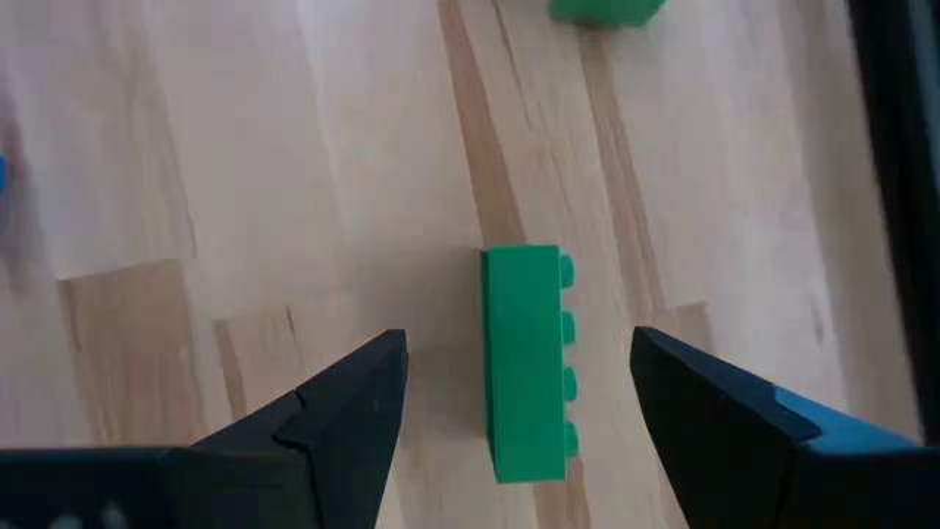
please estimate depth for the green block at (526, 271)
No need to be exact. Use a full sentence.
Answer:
Measured from the camera, the green block at (526, 271) is 128 mm away.
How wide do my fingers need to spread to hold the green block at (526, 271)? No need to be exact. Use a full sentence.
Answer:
The real-world width of the green block at (526, 271) is close to 21 mm.
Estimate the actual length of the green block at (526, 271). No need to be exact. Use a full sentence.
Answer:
The overall length of the green block at (526, 271) works out to 63 mm.
